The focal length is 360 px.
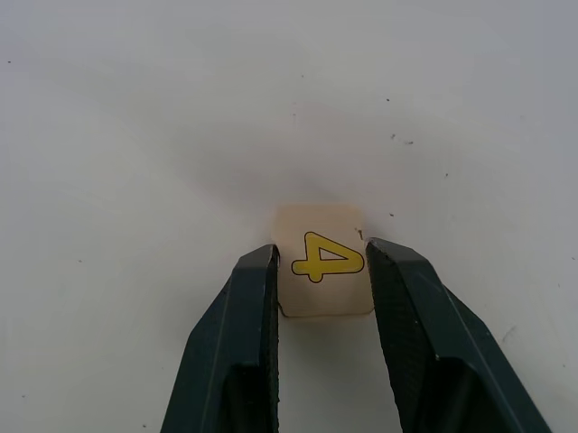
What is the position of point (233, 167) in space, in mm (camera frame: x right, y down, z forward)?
(-19, -17, 123)

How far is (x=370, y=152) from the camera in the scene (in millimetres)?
132

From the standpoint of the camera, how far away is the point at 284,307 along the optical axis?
3.73 inches

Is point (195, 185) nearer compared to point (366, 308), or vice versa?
point (366, 308)

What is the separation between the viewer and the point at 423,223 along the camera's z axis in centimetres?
12.2

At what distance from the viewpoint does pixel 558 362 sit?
0.356 feet

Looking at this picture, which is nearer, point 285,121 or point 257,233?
point 257,233

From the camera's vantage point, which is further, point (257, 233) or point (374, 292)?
point (257, 233)

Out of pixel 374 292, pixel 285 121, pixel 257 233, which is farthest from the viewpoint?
pixel 285 121

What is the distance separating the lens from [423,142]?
137 mm

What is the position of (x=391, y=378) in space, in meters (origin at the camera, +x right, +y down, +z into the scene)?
(0.023, 0.036, 0.078)

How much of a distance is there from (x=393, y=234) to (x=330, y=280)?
0.03 m

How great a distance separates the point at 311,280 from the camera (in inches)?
3.82

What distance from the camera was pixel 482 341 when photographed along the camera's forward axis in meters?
0.06

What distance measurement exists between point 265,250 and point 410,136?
0.261ft

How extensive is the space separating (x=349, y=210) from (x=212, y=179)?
47mm

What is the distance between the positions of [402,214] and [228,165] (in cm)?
6.3

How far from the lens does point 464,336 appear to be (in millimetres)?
61

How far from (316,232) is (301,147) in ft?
0.13

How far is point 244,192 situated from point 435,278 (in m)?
0.07

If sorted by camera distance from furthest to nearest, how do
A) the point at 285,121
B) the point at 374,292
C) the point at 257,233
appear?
1. the point at 285,121
2. the point at 257,233
3. the point at 374,292

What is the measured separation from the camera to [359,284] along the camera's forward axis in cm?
9.7

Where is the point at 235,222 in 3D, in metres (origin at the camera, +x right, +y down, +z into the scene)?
(-0.017, 0.002, 0.114)
